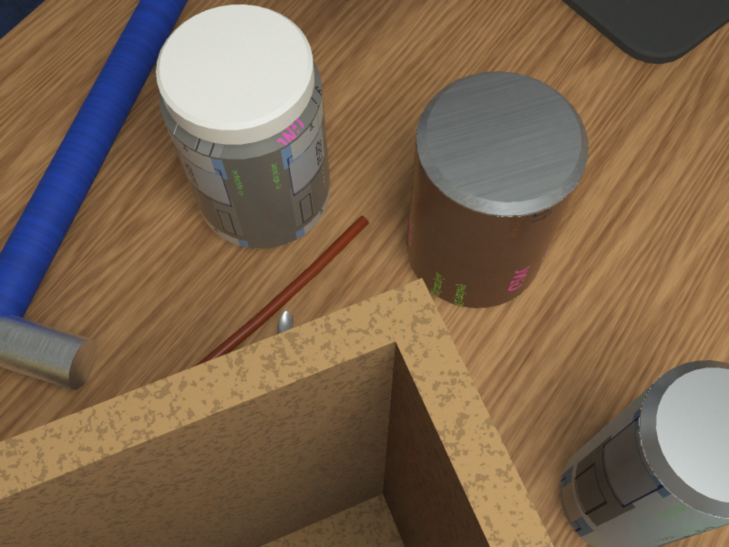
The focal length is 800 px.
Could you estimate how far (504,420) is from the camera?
0.401 meters

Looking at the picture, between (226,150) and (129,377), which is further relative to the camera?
(129,377)

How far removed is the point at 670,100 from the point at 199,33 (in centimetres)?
28.6

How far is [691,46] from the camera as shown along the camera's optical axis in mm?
488

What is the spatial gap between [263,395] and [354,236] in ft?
0.864

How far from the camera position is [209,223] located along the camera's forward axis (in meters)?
0.436

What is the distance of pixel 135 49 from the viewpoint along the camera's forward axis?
0.469 meters

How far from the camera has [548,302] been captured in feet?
1.402

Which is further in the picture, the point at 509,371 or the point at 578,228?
the point at 578,228

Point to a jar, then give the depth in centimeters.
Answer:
[247,123], 33.8 centimeters

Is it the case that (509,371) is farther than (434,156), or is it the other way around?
(509,371)

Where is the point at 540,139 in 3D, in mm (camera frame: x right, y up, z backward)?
(75, 57, -339)

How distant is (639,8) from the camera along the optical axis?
19.61 inches

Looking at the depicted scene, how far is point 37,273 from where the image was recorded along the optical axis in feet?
1.373

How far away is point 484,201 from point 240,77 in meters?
0.119

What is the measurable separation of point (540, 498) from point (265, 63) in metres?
0.241

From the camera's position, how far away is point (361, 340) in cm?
18.6

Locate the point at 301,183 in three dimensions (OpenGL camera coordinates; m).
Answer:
(-0.031, 0.044, -0.393)
